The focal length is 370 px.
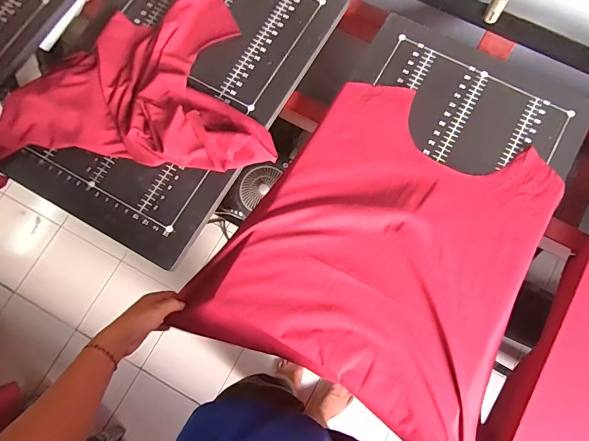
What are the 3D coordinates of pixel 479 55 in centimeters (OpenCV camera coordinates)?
(33.9, -30.0, 66.1)

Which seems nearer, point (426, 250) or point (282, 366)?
point (426, 250)

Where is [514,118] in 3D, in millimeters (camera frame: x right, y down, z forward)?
(377, -174, 606)

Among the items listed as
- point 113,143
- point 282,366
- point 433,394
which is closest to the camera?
point 433,394

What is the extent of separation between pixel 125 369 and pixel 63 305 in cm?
57.4

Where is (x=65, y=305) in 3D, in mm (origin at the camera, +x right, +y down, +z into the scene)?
(-1070, 409, 1857)

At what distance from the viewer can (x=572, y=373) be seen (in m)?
0.488

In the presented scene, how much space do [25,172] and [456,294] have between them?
0.766 m

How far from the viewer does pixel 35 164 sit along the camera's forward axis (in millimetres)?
711

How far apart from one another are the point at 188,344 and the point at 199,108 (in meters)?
1.190

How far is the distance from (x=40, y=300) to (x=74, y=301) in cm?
13.2

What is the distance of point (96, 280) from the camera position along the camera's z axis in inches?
74.57

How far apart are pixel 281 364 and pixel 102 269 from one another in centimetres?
105.8

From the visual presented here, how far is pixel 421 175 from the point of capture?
0.594 metres

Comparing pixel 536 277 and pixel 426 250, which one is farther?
pixel 536 277

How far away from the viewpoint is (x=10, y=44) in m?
0.781

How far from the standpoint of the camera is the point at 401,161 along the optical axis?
60.9 cm

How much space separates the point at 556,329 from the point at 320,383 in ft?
3.340

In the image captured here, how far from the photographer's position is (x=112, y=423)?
1.495 meters

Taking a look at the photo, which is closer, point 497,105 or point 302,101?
point 497,105

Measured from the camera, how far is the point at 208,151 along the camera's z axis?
2.095ft

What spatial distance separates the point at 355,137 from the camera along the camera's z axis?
0.630 meters

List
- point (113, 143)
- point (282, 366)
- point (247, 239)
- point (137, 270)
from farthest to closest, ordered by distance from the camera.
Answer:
1. point (137, 270)
2. point (282, 366)
3. point (113, 143)
4. point (247, 239)
